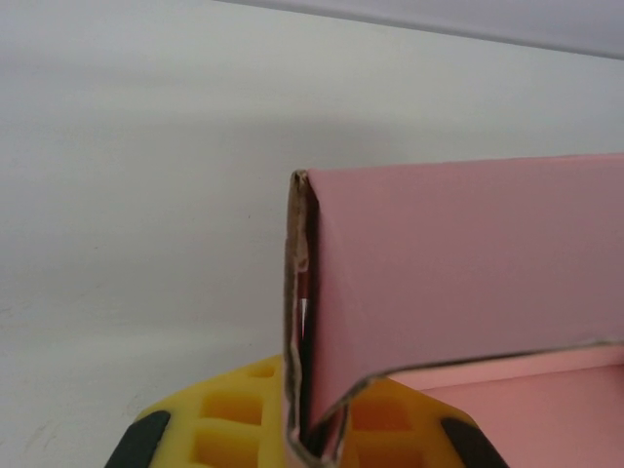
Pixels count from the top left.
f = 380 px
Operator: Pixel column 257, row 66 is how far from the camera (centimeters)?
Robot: The camera is 36.6 cm from pixel column 257, row 66.
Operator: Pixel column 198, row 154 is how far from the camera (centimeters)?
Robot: The camera is 30.7 cm from pixel column 198, row 154.
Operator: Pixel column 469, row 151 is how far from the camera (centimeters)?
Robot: The camera is 37.8 cm from pixel column 469, row 151.
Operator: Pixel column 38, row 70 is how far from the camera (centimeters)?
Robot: The camera is 30.9 cm from pixel column 38, row 70.
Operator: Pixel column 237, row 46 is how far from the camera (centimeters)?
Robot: The camera is 37.2 cm from pixel column 237, row 46.
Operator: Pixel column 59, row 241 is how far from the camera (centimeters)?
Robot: The camera is 25.2 cm from pixel column 59, row 241.
